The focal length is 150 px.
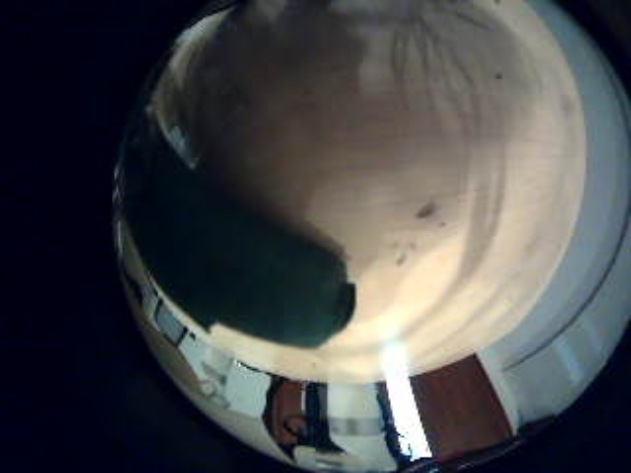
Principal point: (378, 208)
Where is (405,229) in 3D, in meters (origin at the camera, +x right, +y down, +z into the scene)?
(0.008, 0.007, 0.046)

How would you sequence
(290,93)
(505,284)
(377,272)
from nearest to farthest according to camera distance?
(290,93) < (377,272) < (505,284)

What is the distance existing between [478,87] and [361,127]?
3.9cm

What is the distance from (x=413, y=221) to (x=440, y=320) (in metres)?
0.075

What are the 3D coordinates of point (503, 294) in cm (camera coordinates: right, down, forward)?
(9.2, 6.4, 7.7)

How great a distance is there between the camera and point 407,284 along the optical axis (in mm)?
56

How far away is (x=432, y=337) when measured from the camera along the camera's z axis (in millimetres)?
83

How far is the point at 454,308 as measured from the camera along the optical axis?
2.72 inches

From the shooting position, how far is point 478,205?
1.83 inches

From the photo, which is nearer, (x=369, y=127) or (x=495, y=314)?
(x=369, y=127)

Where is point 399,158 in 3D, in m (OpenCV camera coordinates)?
(0.006, -0.014, 0.039)

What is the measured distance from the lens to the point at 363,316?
6.1cm

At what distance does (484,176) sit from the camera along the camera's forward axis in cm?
4.3

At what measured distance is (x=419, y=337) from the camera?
0.079 meters

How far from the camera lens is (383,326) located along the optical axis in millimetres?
66

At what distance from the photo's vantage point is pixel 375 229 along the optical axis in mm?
45

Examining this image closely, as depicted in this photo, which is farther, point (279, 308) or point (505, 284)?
point (505, 284)

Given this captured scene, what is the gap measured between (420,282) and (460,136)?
0.056 metres

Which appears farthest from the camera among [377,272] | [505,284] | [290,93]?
[505,284]

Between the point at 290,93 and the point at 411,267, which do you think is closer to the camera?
the point at 290,93

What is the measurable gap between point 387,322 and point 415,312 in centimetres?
1.5

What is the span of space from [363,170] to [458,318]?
0.351ft

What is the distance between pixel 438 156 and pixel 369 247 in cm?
3.5
